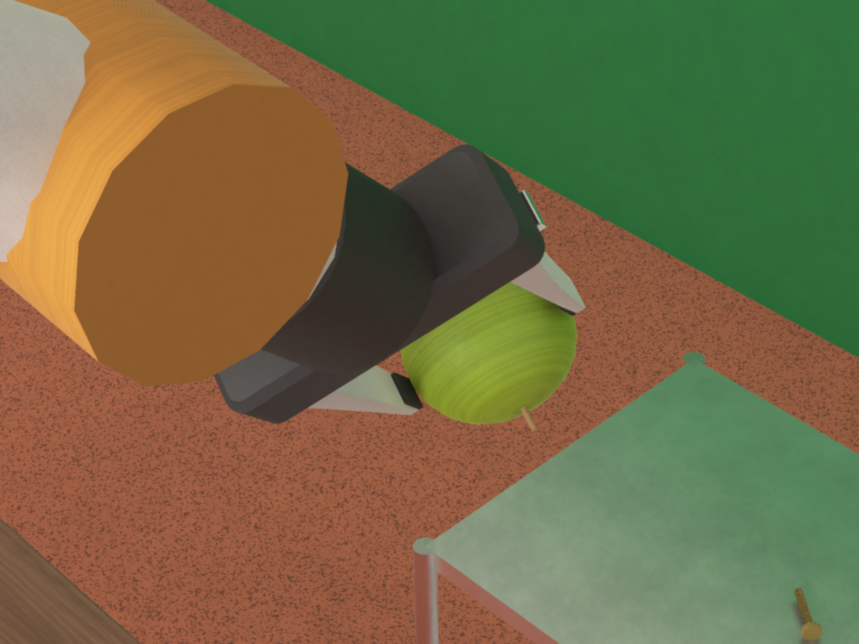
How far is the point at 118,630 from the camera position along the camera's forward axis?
1151 millimetres

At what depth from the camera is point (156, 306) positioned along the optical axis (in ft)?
1.566

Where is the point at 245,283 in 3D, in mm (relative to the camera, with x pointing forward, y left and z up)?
(495, 46, 10)

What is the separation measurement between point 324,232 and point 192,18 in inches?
122.30

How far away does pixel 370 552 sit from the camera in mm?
2478

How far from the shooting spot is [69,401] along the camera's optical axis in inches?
106.91

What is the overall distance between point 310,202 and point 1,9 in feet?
0.292

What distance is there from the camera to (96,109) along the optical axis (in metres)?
0.460

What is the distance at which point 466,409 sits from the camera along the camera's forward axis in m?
0.739

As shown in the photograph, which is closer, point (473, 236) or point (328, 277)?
point (328, 277)

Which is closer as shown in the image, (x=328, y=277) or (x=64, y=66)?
(x=64, y=66)

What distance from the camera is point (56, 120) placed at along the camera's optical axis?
45.9 centimetres

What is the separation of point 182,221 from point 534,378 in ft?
0.932

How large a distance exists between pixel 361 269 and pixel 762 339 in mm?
2279

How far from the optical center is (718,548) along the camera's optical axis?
1.439m

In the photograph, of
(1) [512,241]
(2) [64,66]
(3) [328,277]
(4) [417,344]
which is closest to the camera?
(2) [64,66]

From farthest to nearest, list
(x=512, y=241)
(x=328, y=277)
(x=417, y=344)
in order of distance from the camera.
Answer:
(x=417, y=344)
(x=512, y=241)
(x=328, y=277)

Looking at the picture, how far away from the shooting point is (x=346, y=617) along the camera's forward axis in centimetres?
239.1

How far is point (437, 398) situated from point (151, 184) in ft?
0.977

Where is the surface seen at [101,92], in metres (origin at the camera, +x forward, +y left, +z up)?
(0.462, 0.077, 0.054)

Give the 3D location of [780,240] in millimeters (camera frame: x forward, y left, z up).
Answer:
(2772, -493, 114)

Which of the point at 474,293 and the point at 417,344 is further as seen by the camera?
the point at 417,344

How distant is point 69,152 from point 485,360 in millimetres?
292
